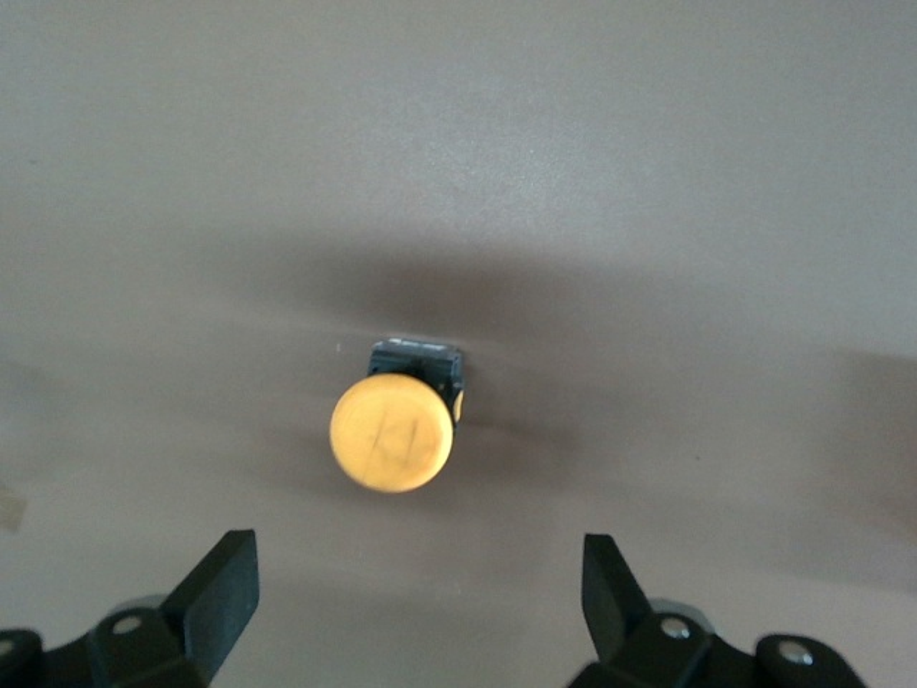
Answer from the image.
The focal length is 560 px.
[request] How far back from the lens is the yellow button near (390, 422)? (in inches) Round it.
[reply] 7
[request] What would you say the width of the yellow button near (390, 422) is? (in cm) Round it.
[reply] 4
